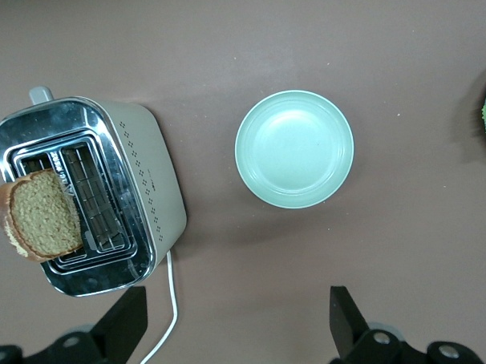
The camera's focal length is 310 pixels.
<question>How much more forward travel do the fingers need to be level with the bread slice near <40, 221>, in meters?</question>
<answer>0.197</answer>
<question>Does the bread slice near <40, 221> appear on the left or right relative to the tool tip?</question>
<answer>left</answer>
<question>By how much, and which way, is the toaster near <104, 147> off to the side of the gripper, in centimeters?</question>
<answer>17.4 to the left</answer>
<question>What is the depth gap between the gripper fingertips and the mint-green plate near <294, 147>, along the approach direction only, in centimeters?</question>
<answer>38.3</answer>
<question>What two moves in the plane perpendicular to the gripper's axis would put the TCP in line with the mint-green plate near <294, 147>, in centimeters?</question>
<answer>7.1 to the right and 7.6 up</answer>
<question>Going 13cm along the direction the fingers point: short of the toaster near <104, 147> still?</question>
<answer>yes</answer>
